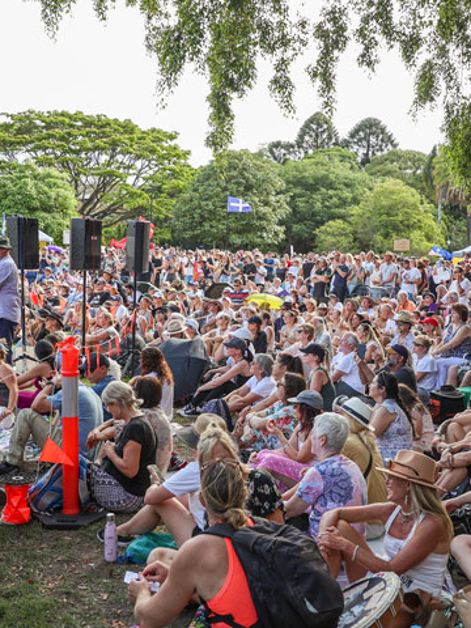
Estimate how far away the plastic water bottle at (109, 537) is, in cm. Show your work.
Opposite edges: (110, 512), (110, 563)
Real size: about 36.0 cm
Apparent size = 563 - 512 = 51 px
Focal length: about 670 px
Depth = focal length * real size / apparent size = 670 * 36.0 / 51 = 472.9 cm
